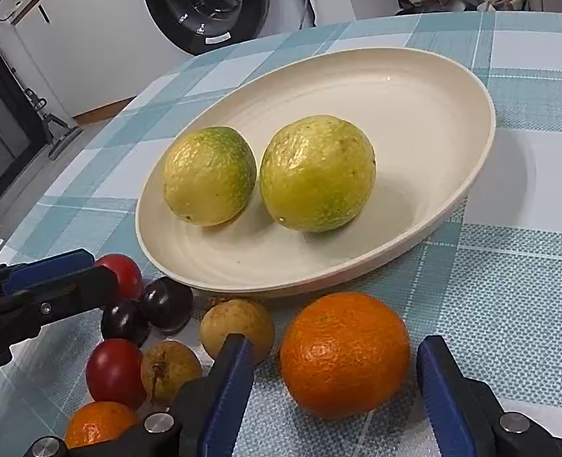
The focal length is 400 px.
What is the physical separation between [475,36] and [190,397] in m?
0.326

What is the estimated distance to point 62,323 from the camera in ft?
0.735

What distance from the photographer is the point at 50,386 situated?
191 mm

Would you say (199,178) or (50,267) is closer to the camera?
(199,178)

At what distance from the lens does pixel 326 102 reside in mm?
257

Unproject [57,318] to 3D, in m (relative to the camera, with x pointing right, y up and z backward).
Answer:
(-0.106, -0.040, -0.164)

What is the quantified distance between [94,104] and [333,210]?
228.5 centimetres

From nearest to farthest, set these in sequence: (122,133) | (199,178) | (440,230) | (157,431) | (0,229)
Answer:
1. (157,431)
2. (440,230)
3. (199,178)
4. (122,133)
5. (0,229)

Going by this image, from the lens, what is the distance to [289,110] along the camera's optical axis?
0.267 meters

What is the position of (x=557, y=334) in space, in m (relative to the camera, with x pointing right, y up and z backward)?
(0.092, -0.035, -0.109)

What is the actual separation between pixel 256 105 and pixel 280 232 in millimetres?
126

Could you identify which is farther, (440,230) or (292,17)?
(292,17)

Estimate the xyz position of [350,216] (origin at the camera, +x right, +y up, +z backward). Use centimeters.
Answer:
(2.8, 0.5, -16.2)

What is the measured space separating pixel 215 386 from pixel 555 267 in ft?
0.416

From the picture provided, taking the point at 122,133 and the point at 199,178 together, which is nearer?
the point at 199,178

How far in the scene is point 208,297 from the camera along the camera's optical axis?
7.37 inches

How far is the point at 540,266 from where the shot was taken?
128 millimetres

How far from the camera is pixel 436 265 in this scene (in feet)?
0.490

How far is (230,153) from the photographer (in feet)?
0.623

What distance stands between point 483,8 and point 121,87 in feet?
5.386

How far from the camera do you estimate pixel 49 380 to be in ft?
0.639

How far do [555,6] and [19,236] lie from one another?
968 mm

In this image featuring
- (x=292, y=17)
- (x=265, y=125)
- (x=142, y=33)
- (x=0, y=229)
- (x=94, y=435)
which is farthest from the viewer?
(x=0, y=229)
